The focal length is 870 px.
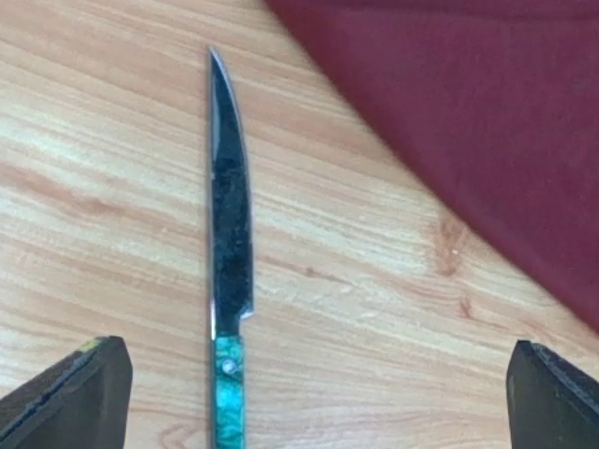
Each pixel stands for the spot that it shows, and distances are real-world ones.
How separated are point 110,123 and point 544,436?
0.271 meters

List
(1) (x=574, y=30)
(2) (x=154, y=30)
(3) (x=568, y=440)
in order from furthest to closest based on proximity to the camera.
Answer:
(1) (x=574, y=30)
(2) (x=154, y=30)
(3) (x=568, y=440)

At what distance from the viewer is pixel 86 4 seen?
14.17 inches

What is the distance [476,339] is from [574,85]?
0.135 metres

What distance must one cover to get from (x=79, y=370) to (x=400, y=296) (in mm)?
275

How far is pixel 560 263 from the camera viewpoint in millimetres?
414

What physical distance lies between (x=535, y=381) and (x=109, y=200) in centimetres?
25.5

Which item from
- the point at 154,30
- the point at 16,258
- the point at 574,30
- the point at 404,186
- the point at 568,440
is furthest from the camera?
the point at 574,30

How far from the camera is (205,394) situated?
0.359 metres

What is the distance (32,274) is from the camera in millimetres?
343

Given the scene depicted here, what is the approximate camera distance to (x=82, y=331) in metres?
0.346

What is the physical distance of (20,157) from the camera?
346 mm

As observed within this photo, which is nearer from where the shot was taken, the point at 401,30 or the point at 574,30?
the point at 401,30

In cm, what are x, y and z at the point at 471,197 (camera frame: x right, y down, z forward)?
(8.0, -1.2, 40.3)

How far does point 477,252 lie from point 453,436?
0.085m

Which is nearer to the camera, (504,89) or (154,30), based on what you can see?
(154,30)

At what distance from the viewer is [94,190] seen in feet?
1.160

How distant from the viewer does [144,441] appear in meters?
0.349

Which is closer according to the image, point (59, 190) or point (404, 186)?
point (59, 190)

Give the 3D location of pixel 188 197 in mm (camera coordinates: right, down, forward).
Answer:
(-46, -11, 365)

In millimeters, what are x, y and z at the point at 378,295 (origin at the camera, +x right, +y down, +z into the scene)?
(35, 32, 386)

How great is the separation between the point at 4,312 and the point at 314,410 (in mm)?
133

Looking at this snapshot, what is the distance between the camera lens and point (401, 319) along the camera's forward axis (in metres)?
0.388
